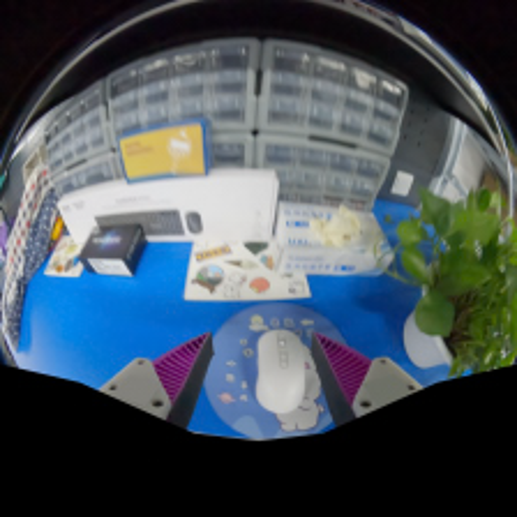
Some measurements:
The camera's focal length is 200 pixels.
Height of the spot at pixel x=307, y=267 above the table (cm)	2.1
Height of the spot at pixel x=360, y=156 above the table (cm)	18.0
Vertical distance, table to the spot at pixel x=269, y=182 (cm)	13.2
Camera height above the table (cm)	28.5
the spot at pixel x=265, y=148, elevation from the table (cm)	16.9
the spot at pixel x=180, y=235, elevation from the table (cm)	2.0
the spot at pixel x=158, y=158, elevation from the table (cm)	18.2
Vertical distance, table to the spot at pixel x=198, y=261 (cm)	0.0
